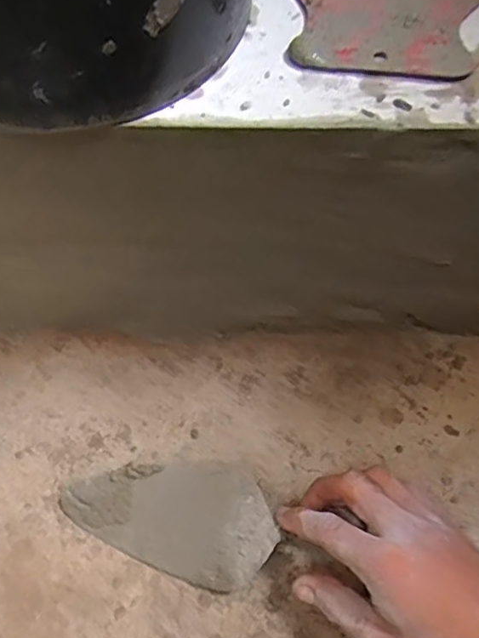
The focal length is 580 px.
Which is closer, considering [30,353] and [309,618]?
[309,618]

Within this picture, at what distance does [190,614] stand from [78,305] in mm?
260

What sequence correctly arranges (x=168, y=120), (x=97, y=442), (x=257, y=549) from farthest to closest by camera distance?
(x=97, y=442), (x=257, y=549), (x=168, y=120)

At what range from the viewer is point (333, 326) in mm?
494

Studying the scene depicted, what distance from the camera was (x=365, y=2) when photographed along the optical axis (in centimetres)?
34.4

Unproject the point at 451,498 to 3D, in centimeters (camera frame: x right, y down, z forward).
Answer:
(16.5, 13.9, 43.8)

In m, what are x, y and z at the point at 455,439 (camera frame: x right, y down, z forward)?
(0.176, 0.098, 0.462)

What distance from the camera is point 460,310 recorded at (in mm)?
463

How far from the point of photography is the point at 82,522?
0.430m

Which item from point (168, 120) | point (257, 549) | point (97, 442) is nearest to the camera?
point (168, 120)

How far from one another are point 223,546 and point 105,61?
12.13 inches

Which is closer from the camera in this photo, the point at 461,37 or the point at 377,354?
the point at 461,37

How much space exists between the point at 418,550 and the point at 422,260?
19.7 cm

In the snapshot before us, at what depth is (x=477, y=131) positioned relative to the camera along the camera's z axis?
29.8cm

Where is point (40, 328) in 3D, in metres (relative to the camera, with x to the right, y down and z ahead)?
(-0.174, 0.009, 0.513)

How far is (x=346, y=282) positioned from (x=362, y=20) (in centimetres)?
18.1

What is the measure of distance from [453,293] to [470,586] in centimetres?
21.4

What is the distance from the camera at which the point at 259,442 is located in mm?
463

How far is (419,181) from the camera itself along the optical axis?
13.30 inches

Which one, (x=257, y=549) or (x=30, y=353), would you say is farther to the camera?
(x=30, y=353)

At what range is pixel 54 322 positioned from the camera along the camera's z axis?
1.675ft

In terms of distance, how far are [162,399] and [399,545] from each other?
22.9cm

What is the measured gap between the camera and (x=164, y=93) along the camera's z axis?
30.7 centimetres
